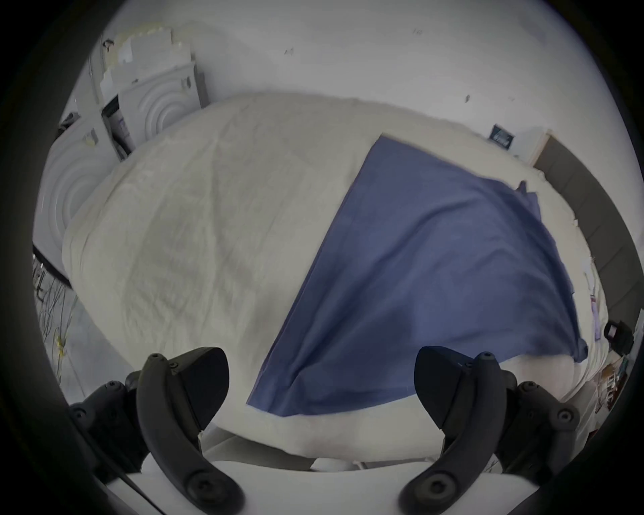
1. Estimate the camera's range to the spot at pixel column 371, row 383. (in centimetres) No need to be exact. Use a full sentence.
The image puts the spot at pixel column 371, row 383 at a depth of 14 cm.
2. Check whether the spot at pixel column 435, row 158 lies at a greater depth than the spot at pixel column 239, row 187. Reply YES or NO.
YES.
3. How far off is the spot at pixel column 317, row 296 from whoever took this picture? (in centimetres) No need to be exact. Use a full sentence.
In this image, the depth of the spot at pixel column 317, row 296 is roughly 18 cm.
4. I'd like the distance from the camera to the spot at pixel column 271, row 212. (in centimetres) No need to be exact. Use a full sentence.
Seen from the camera, the spot at pixel column 271, row 212 lies at a depth of 24 cm.
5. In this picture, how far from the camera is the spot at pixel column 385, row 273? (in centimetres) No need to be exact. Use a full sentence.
The distance from the camera to the spot at pixel column 385, row 273 is 20 cm.
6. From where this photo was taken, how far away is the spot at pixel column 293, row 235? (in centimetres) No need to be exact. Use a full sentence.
The depth of the spot at pixel column 293, row 235 is 22 cm.
